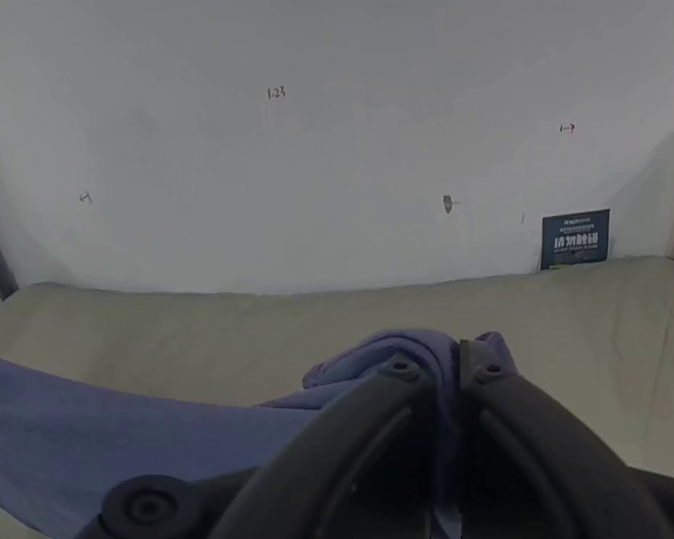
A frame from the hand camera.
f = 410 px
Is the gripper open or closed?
The gripper is closed, or nearly so, with fabric pinched between its fingers.
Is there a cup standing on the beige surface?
No, there isn't one.
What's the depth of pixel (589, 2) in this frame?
Roughly 0.563 m
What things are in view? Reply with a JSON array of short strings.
["black gripper", "blue-purple fabric", "beige covered surface", "white wall with small dark marks", "dark sign with pale writing"]
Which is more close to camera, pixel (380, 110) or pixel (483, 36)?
Pixel (483, 36)
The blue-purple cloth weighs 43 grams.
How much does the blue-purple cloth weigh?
The blue-purple cloth weighs 43 grams.
